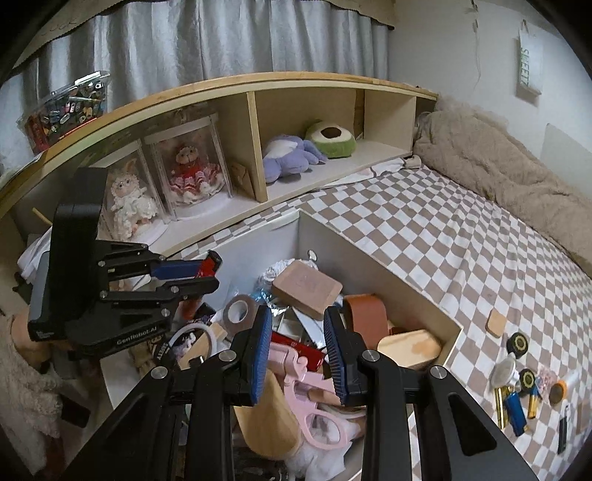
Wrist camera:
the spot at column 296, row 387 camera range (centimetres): 18.7
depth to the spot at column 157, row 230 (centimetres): 43.9
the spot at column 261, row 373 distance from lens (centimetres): 7.8
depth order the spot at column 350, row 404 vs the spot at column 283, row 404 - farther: spot at column 283, row 404
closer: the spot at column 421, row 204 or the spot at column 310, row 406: spot at column 310, row 406
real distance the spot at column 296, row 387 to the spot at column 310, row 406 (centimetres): 2.2
